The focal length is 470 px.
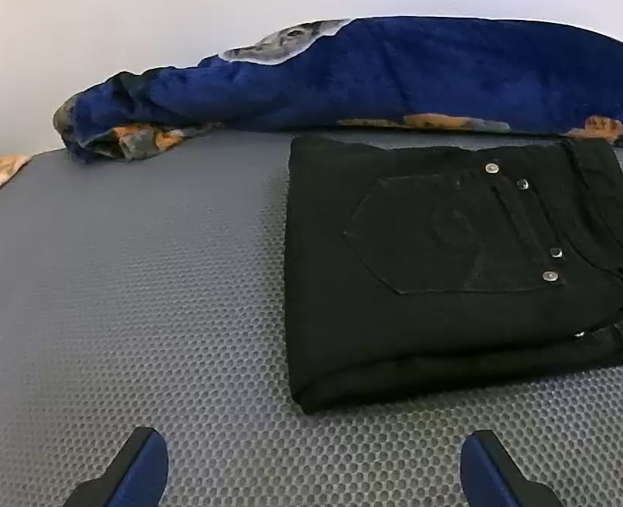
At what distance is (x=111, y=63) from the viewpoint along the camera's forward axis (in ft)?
1.733

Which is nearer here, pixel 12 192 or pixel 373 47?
pixel 373 47

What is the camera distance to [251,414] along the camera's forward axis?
24.3cm

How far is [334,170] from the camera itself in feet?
1.133

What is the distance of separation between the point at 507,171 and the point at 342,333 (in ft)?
0.609

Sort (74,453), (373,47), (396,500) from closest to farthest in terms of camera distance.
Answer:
(396,500), (74,453), (373,47)

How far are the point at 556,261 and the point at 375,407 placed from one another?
0.487 ft

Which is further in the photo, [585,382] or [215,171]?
[215,171]

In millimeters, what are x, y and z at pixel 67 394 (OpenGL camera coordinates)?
(-155, -86, -260)

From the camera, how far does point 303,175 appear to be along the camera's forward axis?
345 millimetres

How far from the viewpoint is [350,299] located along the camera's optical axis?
0.870 ft

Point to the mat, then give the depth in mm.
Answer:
[127,326], 300 mm

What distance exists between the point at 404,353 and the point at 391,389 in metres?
0.020

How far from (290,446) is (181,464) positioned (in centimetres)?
5.9

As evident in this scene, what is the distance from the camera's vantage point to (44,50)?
514 millimetres

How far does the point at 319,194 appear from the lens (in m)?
0.328

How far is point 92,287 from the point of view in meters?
0.334

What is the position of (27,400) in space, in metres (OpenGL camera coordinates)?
(-0.188, -0.091, -0.258)
